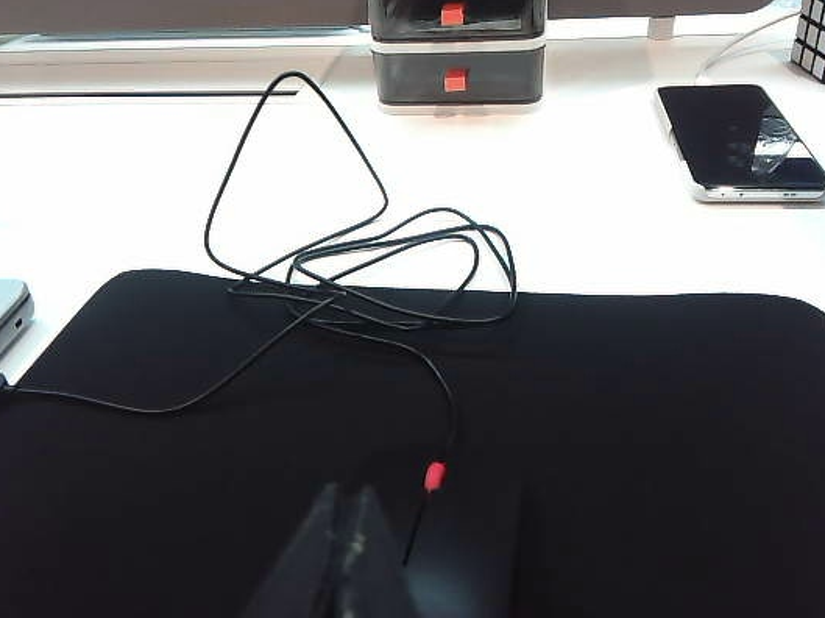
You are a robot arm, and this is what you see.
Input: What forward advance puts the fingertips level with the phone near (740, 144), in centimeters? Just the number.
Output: 35.3
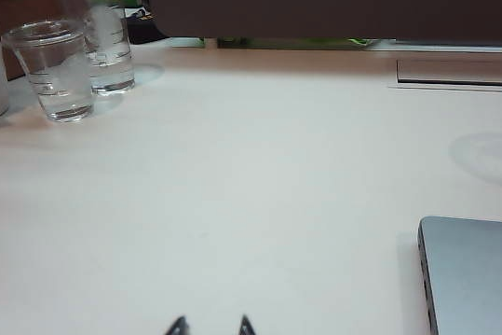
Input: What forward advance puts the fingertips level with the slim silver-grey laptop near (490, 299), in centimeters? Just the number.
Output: 10.9
